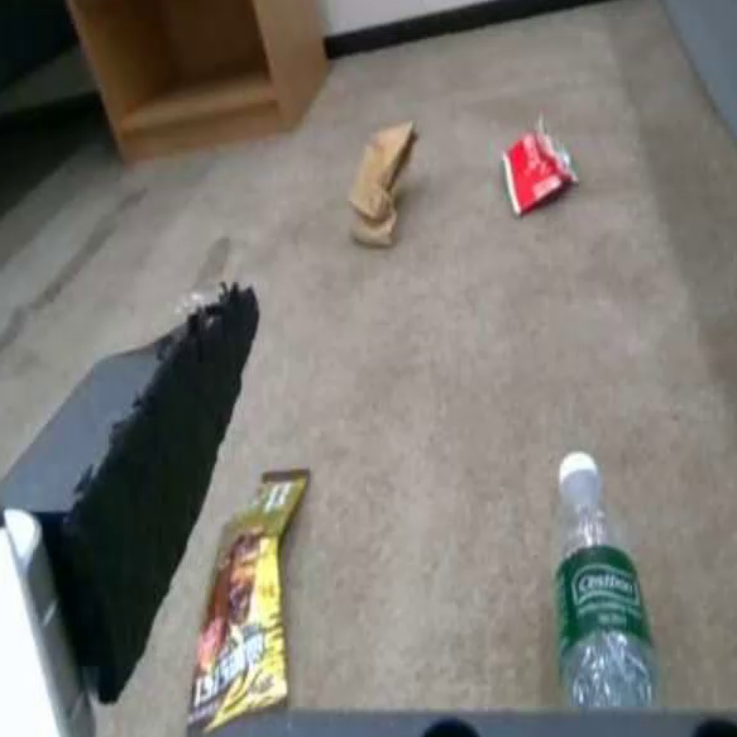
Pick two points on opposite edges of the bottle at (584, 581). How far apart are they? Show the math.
Actual size ≈ 5.3 cm
Endpoints: (556, 583), (636, 578)
Size in pixels = √((636 - 556)² + (583 - 578)²) = 80 px
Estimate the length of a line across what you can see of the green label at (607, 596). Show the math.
Actual size ≈ 5.4 cm
Endpoints: (556, 603), (639, 593)
Size in pixels = √((639 - 556)² + (603 - 593)²) = 84 px
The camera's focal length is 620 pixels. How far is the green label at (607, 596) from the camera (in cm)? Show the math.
Depth = focal length × actual size / size in pixels = 620 × 5.4 / 84 = 39.9 cm
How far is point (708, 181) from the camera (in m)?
0.85
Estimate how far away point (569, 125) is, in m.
1.07
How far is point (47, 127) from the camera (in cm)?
175.3
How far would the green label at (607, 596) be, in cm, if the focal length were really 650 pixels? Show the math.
Depth = focal length × actual size / size in pixels = 650 × 5.4 / 84 = 41.8 cm
